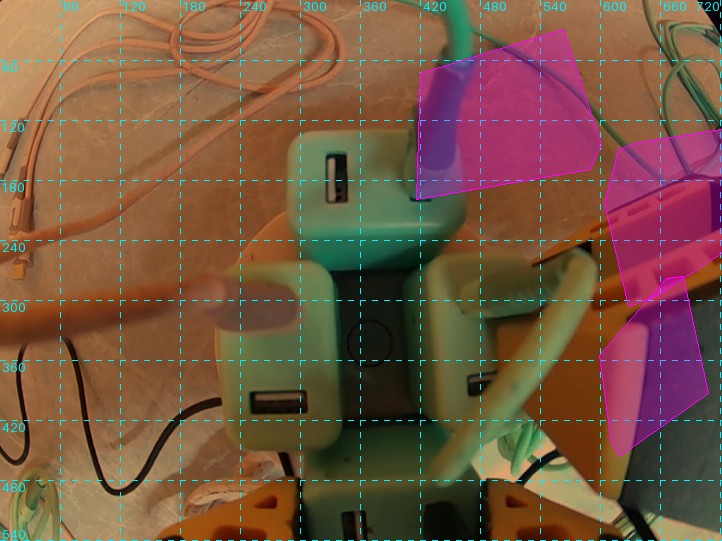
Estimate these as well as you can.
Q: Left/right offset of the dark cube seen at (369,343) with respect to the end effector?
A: 6 millimetres to the left.
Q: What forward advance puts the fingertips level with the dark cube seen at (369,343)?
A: 33 millimetres.
